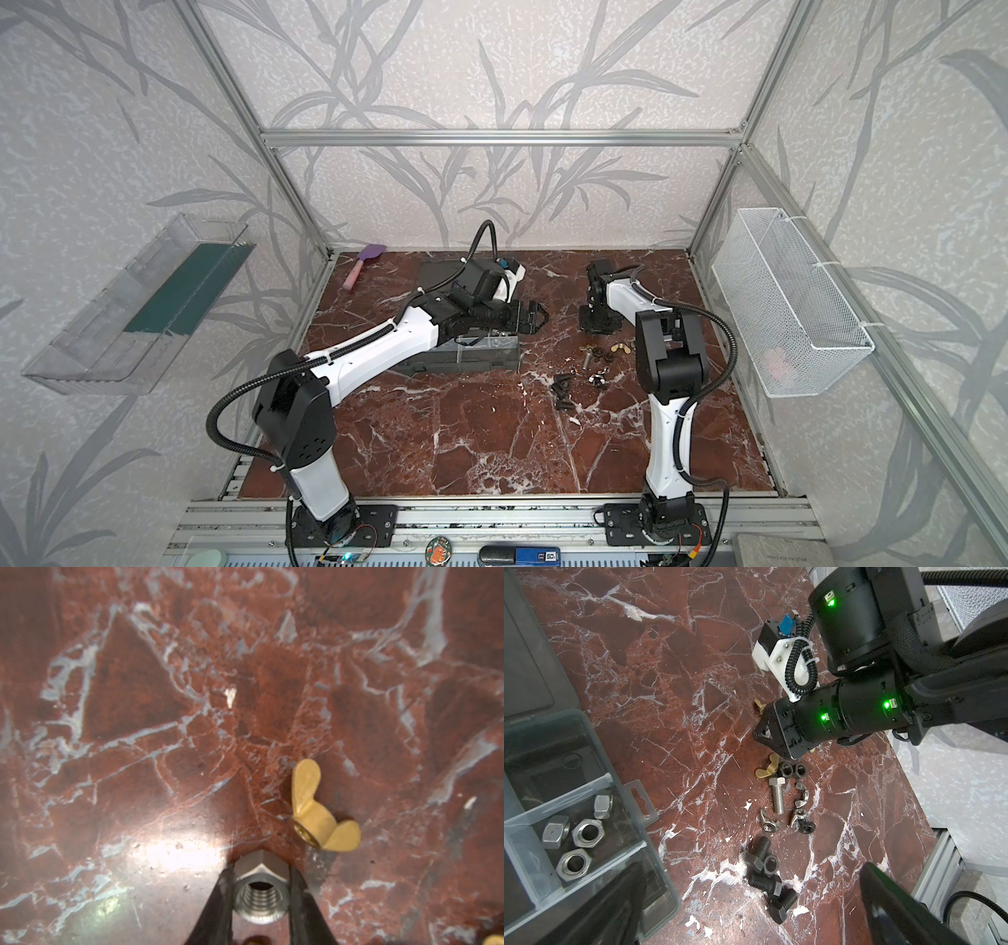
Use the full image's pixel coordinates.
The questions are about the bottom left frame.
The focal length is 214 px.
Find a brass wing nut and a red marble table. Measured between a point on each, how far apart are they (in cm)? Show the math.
Brass wing nut: pixel (318, 816), depth ≈ 7.6 cm
Red marble table: pixel (127, 737), depth ≈ 8.5 cm
Gap in the image plane ≈ 7.8 cm
Depth gap = 8.5 − 7.6 = 0.9 cm
Distance = √(gap in the image plane² + depth gap²) = √(7.8² + 0.9²) = 7.9 cm
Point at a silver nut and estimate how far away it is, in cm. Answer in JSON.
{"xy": [258, 869], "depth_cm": 8.5}
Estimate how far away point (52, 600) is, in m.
0.074
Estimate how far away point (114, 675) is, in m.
0.079
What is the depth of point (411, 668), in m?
0.074
